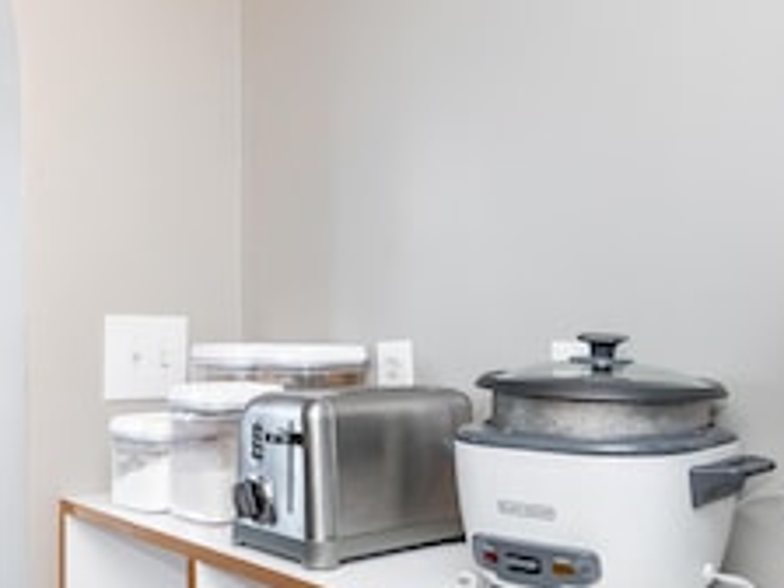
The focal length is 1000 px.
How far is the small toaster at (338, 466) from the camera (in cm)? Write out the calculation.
Edge pixels: (233, 489), (458, 489)
True size ≈ 26.8 cm
Apparent size = 458 − 233 = 225 px
Distance = focal length × true size ÷ apparent size = 1000 × 26.8 ÷ 225 = 119.1 cm
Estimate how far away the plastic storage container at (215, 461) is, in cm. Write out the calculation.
Edge pixels: (230, 380), (182, 518)
True size ≈ 20.2 cm
Apparent size = √((230 − 182)² + (518 − 380)²) = 146 px
Distance = focal length × true size ÷ apparent size = 1000 × 20.2 ÷ 146 = 138.4 cm
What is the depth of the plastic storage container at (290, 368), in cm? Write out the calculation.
Edge pixels: (190, 365), (370, 365)
True size ≈ 28.0 cm
Apparent size = 370 − 190 = 180 px
Distance = focal length × true size ÷ apparent size = 1000 × 28.0 ÷ 180 = 155.6 cm
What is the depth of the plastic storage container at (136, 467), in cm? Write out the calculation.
Edge pixels: (141, 411), (141, 512)
True size ≈ 14.8 cm
Apparent size = 512 − 411 = 101 px
Distance = focal length × true size ÷ apparent size = 1000 × 14.8 ÷ 101 = 146.5 cm
